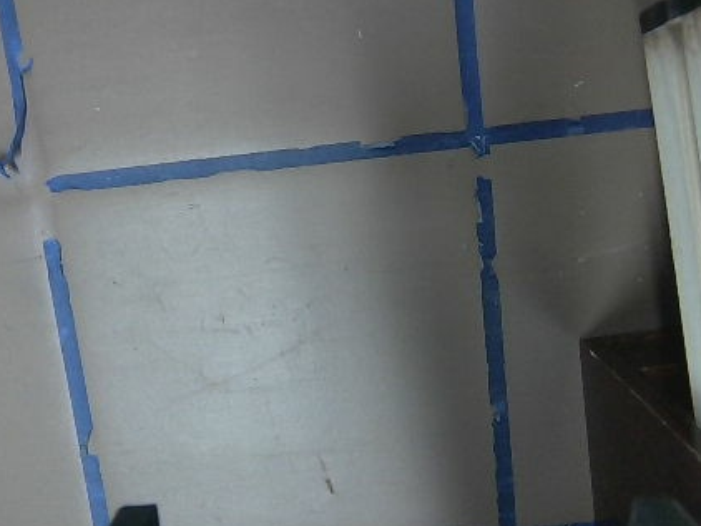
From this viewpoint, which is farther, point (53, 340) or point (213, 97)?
point (53, 340)

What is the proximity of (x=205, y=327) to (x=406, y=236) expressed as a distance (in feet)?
0.411

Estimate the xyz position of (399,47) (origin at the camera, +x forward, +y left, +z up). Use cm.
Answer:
(40.5, -2.6, 11.5)

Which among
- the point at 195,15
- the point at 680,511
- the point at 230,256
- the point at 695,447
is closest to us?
the point at 680,511

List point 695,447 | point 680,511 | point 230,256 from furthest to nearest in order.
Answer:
point 230,256, point 695,447, point 680,511

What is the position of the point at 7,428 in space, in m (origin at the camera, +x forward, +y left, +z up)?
(0.449, 0.201, -0.097)

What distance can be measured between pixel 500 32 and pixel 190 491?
12.44 inches

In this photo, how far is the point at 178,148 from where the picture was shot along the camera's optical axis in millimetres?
415

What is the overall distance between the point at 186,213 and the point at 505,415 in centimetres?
21.6

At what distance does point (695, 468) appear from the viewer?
0.994 ft

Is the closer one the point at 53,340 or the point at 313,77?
the point at 313,77

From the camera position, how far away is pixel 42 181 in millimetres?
418

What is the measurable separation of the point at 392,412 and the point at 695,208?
0.212m

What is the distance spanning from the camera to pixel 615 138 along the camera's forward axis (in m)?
0.417

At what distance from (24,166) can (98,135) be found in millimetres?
45

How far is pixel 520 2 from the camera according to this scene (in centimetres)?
40.1

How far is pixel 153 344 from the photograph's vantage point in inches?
17.26

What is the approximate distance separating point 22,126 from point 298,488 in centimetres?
25.9

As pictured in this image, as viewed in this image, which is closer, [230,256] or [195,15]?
[195,15]

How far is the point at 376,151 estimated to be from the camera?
41.7 centimetres

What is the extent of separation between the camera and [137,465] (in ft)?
1.490

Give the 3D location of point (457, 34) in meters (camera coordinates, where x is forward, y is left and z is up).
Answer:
(0.404, -0.056, 0.121)

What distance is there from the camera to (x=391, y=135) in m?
0.415
